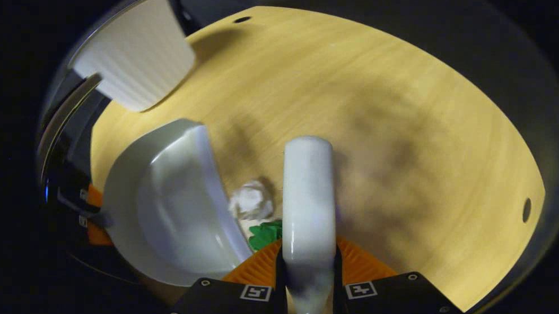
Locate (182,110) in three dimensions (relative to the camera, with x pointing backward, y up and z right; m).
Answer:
(-0.258, 0.085, -0.160)

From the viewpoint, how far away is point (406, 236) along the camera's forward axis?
0.142m

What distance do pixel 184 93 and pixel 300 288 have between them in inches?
13.54

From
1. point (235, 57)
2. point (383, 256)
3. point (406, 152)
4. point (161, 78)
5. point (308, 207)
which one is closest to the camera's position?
point (308, 207)

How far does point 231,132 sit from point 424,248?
0.288m

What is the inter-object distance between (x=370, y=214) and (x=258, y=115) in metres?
0.186

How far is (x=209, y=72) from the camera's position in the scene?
281mm

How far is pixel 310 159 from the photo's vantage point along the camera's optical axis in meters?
0.123

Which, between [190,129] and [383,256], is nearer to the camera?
[383,256]

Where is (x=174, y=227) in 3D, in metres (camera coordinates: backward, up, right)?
(-0.193, -0.103, -0.143)

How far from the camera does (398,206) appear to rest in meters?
0.157

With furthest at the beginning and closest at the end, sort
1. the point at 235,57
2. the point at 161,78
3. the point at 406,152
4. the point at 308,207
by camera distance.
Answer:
the point at 235,57 > the point at 161,78 > the point at 406,152 > the point at 308,207

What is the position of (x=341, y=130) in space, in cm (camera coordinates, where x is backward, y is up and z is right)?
(-19.8, 3.5, 7.1)

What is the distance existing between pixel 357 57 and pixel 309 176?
0.853 ft

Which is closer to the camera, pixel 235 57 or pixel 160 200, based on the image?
pixel 160 200

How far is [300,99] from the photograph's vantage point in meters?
0.223

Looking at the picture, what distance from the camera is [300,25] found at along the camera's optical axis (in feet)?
0.996

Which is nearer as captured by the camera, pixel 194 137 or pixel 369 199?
pixel 369 199

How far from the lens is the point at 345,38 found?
0.867 feet

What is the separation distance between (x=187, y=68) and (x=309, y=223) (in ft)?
1.137

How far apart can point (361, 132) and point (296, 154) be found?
110 mm

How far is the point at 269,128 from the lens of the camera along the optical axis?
21.5 centimetres

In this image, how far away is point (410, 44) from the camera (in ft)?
0.783
